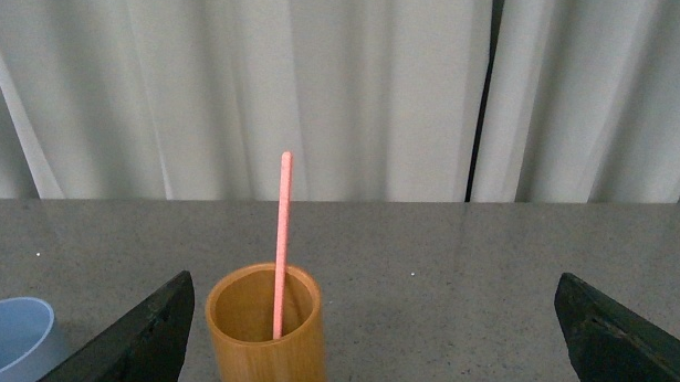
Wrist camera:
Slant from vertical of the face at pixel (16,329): 13 deg
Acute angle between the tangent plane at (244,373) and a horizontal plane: 88 deg
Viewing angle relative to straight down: 60 deg
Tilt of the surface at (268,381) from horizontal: 89 deg
